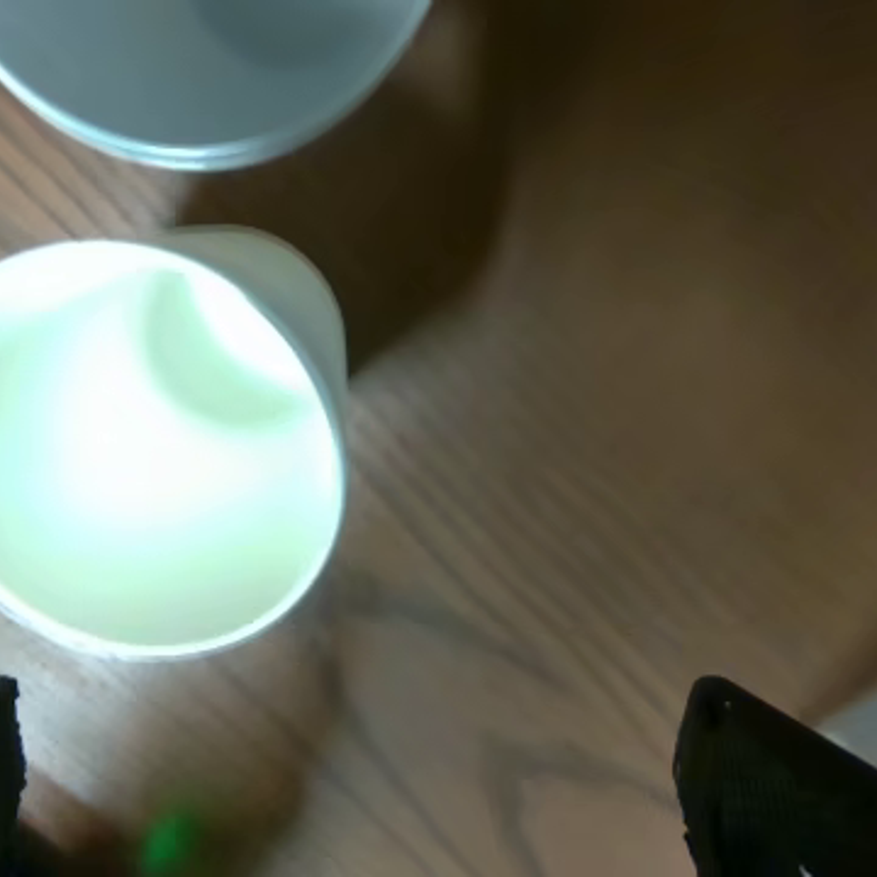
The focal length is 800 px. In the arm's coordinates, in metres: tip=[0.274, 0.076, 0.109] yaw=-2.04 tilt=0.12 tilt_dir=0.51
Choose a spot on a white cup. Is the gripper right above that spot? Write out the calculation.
White cup: at (127, 373)
Spot straight below the gripper: (380, 393)
Error right in the picture ≈ -0.064 m
Error up in the picture ≈ 0.005 m
Picture right, in the arm's axes = (cos(yaw), sin(yaw)) = (cos(-2.04), sin(-2.04)) = (-0.452, -0.892)
Picture up, in the arm's axes = (-sin(yaw), cos(yaw)) = (0.892, -0.452)
Move = error right × picture right + error up × picture up = -0.064 × (-0.452, -0.892) + 0.005 × (0.892, -0.452) = (0.033, 0.055) m
Goal = tip + move = (0.274, 0.076) + (0.033, 0.055) = (0.307, 0.131) m
Distance to move = √(0.033² + 0.055²) = 0.064 m
Lined up (within 0.02 m)? 0.064 ≥ 0.02, so no
